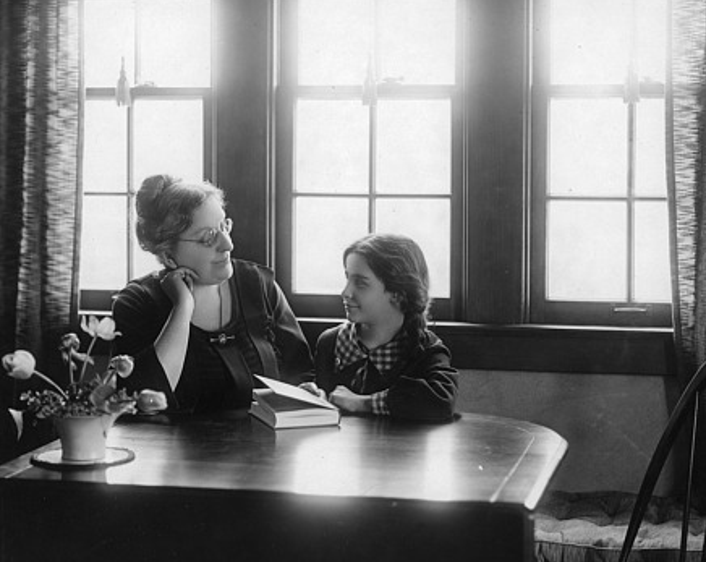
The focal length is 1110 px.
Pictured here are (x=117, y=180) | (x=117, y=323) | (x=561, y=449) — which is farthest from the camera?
(x=117, y=180)

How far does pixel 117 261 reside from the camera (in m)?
3.59

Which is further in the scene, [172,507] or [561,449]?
[561,449]

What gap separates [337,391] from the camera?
9.45 ft

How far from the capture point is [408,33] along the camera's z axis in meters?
3.46

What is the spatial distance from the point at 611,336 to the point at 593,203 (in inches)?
16.2

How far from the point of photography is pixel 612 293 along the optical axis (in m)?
3.37

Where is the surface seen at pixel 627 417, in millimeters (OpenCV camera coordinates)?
(805, 400, 3284)

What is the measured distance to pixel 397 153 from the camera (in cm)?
348

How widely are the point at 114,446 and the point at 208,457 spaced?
0.26 metres

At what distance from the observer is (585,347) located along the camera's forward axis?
10.7 feet

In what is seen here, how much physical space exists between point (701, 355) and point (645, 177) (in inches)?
23.0

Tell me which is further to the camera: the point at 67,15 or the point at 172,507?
the point at 67,15

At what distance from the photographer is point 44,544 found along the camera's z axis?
207 cm

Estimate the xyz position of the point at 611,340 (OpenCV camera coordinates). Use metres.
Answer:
(0.75, 0.18, 3.26)

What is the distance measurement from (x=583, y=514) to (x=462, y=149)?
1.15 meters

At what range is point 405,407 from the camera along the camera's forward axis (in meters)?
2.78

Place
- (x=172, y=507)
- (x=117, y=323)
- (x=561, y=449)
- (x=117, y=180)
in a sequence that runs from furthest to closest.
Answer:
(x=117, y=180) → (x=117, y=323) → (x=561, y=449) → (x=172, y=507)

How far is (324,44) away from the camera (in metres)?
3.49

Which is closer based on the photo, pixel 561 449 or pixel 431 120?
pixel 561 449

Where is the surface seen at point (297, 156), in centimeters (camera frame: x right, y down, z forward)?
(-18, -40, 353)

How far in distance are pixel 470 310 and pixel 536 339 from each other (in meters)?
0.22

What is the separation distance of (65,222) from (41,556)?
5.00ft
